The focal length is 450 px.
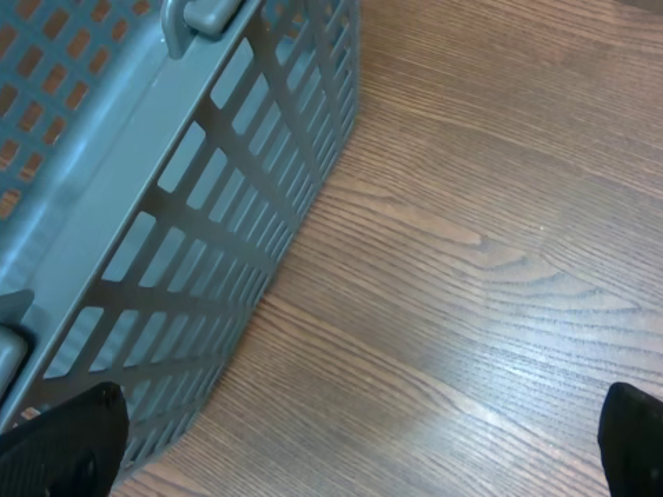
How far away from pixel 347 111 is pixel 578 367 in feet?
0.873

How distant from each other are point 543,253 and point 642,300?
83mm

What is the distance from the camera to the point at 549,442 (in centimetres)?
33.0

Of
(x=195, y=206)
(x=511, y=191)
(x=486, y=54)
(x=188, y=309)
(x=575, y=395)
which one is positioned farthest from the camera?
(x=486, y=54)

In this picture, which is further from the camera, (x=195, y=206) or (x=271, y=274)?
(x=271, y=274)

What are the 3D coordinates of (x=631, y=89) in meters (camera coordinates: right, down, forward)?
(0.263, -0.140, 0.375)

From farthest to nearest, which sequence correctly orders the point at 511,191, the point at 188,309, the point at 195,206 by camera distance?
the point at 511,191, the point at 188,309, the point at 195,206

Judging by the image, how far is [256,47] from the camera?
0.577 feet

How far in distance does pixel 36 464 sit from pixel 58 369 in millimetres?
97

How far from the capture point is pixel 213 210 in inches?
8.12

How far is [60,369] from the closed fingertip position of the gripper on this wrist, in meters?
0.116

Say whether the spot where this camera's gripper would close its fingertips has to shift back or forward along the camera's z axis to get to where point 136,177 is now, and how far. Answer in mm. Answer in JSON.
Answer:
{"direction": "forward", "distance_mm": 36}

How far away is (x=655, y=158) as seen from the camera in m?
0.360

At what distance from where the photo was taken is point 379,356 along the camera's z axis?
365 mm

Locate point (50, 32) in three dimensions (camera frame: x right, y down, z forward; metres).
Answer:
(-0.219, -0.169, 0.361)

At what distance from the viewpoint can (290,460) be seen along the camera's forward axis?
360 mm

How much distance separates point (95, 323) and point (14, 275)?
30.3 cm

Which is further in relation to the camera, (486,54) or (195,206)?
(486,54)

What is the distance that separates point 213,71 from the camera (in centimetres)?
13.7

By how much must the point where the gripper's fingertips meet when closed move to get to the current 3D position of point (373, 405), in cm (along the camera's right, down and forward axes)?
(2.9, 9.2, 26.3)

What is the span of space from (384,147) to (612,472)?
0.347 metres

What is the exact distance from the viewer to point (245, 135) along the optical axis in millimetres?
202

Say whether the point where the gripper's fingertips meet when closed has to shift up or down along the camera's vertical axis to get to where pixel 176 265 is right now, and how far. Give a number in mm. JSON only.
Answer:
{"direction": "up", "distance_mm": 27}

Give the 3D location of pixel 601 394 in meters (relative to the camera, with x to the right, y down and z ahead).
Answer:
(0.207, 0.112, 0.329)

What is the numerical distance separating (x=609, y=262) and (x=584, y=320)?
5.2 centimetres

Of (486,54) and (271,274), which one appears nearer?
(271,274)

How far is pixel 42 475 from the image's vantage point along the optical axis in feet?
0.242
